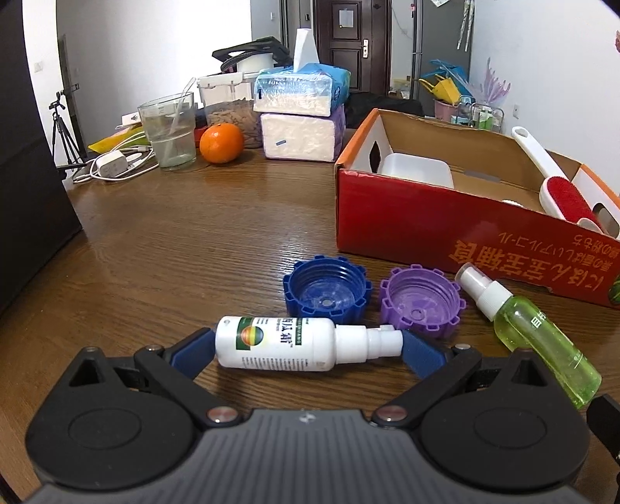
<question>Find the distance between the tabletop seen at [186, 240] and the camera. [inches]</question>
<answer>about 9.8 in</answer>
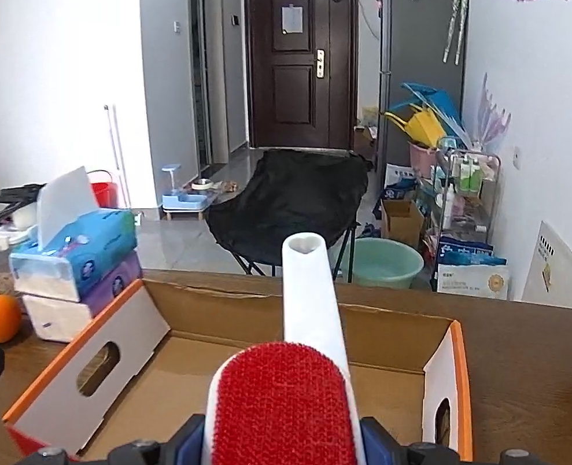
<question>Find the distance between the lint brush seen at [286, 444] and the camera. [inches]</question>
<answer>about 4.3 in</answer>
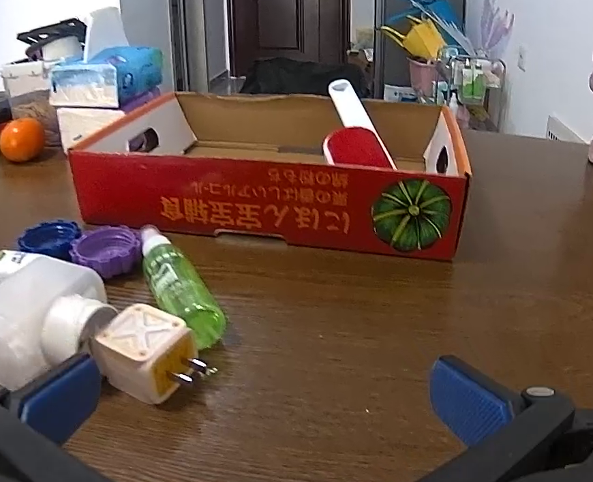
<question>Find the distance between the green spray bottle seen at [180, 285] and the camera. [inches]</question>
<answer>about 11.7 in</answer>
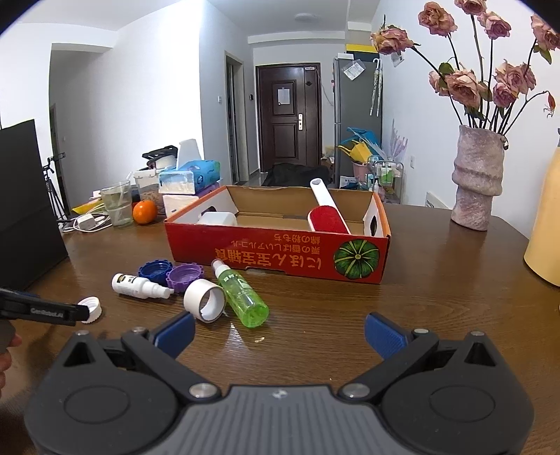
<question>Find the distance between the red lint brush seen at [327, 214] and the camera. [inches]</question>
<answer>about 16.5 in</answer>
